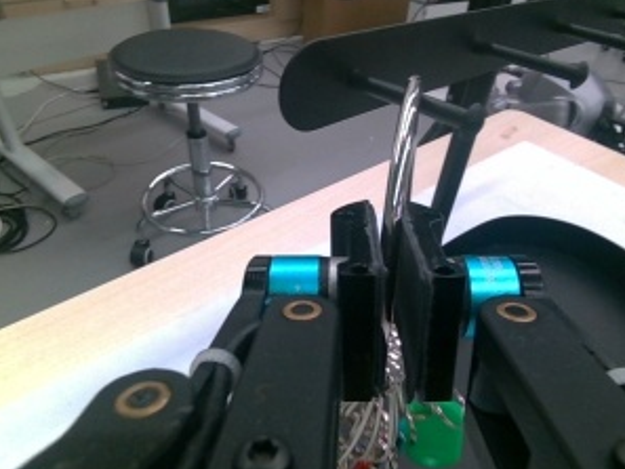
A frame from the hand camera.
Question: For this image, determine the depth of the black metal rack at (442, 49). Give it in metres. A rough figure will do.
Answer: ~0.15 metres

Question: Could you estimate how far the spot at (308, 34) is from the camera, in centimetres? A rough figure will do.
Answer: ~251 centimetres

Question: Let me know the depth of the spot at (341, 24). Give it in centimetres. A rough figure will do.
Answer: ~233 centimetres

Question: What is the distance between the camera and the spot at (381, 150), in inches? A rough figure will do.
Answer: ~69 inches

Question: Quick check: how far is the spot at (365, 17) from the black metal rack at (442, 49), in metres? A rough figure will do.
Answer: ~2.44 metres

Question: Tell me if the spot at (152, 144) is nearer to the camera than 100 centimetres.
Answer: nope

